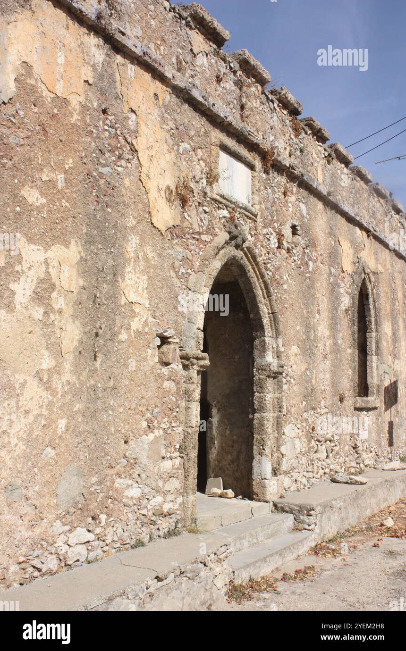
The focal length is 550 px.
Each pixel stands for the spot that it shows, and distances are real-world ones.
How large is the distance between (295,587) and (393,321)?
7.71m

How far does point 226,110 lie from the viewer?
617 centimetres

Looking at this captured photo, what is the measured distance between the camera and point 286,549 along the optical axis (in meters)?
5.46

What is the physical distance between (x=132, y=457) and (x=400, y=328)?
874 cm

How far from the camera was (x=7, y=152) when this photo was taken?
3761 mm

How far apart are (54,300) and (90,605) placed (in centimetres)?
204

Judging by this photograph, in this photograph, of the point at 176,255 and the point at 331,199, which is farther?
the point at 331,199

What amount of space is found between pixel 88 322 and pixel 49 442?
949mm

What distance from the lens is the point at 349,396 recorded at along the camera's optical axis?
8.79 metres

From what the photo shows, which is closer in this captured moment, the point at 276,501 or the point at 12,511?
the point at 12,511

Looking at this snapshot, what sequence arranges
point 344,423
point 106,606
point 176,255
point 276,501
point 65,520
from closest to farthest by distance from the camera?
point 106,606 → point 65,520 → point 176,255 → point 276,501 → point 344,423

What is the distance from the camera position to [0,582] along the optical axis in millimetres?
3486

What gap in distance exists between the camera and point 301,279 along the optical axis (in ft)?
25.0

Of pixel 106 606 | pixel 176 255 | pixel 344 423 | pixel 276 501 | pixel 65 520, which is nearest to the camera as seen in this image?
pixel 106 606

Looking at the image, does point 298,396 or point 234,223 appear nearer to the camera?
point 234,223

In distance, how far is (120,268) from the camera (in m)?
4.60

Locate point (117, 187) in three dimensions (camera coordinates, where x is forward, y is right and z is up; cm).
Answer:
(465, -72, 117)

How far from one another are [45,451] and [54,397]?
1.25 feet

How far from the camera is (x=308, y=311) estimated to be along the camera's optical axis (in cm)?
774

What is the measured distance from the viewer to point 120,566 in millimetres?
3950

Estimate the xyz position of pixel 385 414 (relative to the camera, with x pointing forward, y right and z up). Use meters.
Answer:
(10.38, 3.45, -1.69)

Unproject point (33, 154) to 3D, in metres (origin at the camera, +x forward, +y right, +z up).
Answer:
(3.94, -1.22, 1.23)

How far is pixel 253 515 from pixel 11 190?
425cm
